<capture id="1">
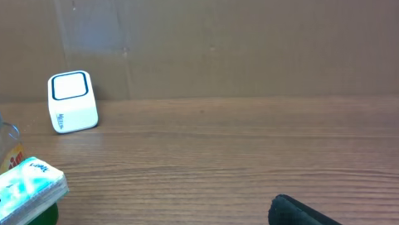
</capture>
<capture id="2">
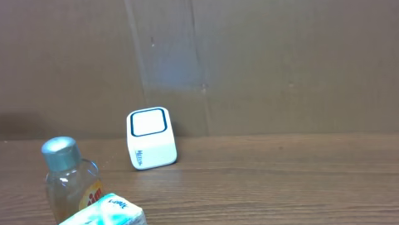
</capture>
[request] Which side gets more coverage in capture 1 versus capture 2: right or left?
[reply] right
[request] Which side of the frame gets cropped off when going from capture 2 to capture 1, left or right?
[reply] left
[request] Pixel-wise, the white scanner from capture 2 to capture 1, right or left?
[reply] left
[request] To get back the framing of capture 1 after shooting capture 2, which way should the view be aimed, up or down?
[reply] down
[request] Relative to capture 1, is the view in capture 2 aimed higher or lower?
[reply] higher
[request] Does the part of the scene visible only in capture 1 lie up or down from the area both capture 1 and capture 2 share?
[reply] down
